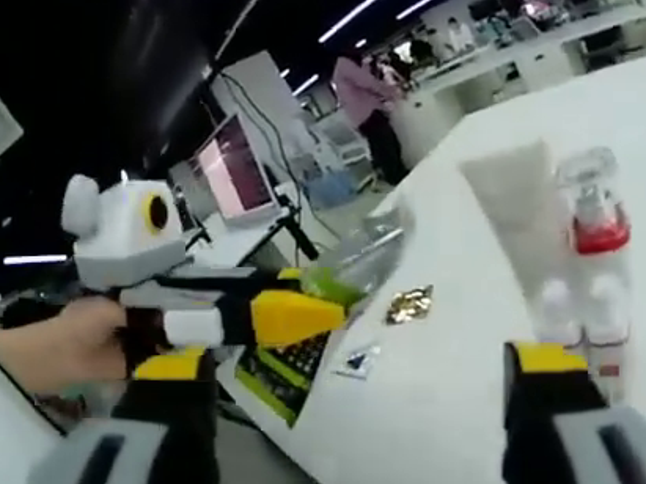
What's the distance from my viewpoint to the spot at column 139, row 260?
a: 290 mm
b: 184 mm
Answer:
b
Estimate the true distance between the spot at column 139, row 260 and the spot at column 389, row 49.
a: 2623 mm
b: 5701 mm
Answer:
b
Depth-wise, which is further back, the spot at column 390, row 131 or the spot at column 307, row 307?
a: the spot at column 390, row 131
b: the spot at column 307, row 307
Answer:
a
